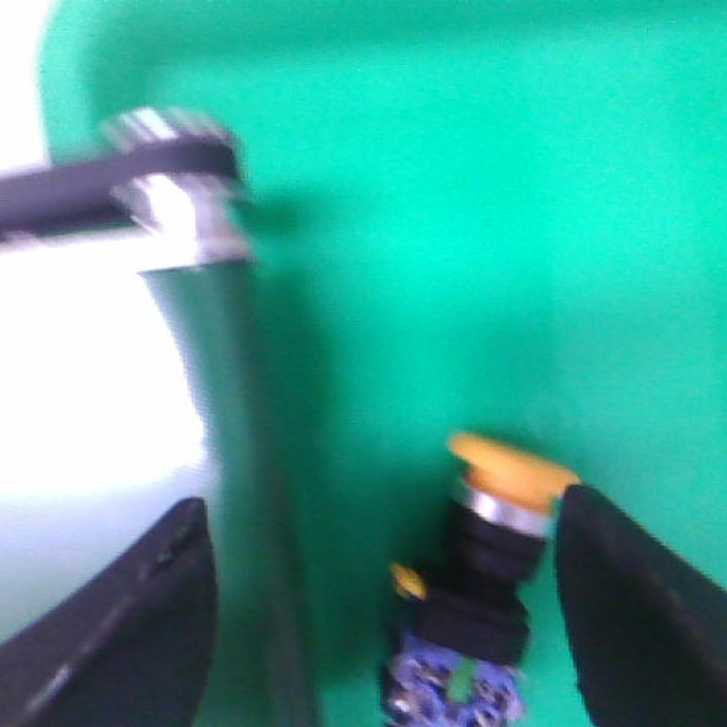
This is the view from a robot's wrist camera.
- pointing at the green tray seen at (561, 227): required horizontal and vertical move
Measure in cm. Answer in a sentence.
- The gripper is lined up with the green tray seen at (561, 227) once it moves 5.5cm to the right and 2.2cm up.
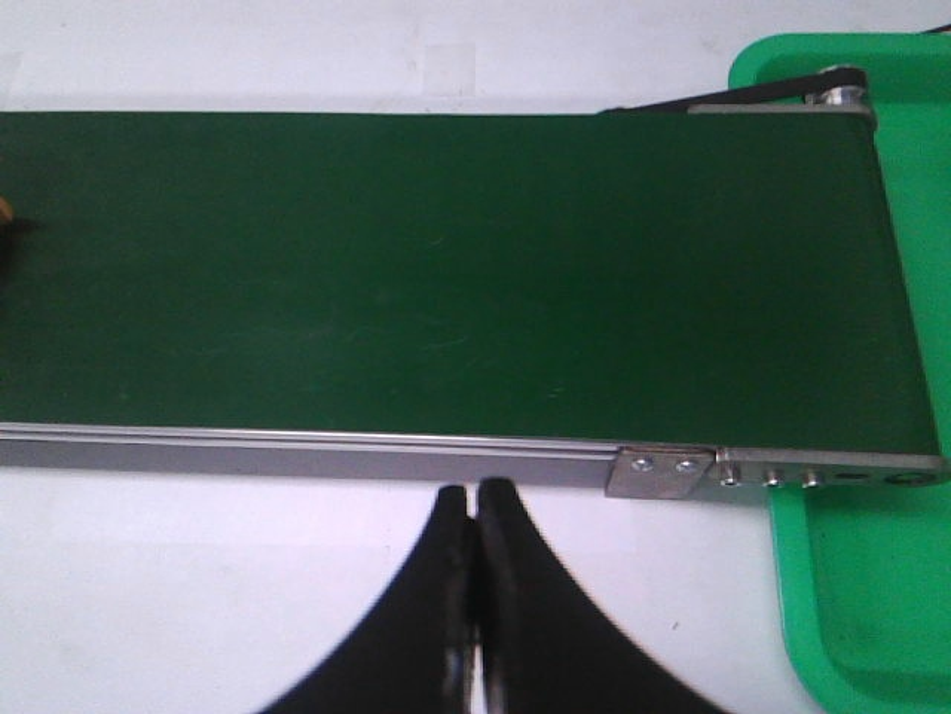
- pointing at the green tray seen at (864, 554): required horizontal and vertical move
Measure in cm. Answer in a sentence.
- The gripper is lined up with the green tray seen at (864, 554) once it moves 16.0cm to the right and 12.1cm down.
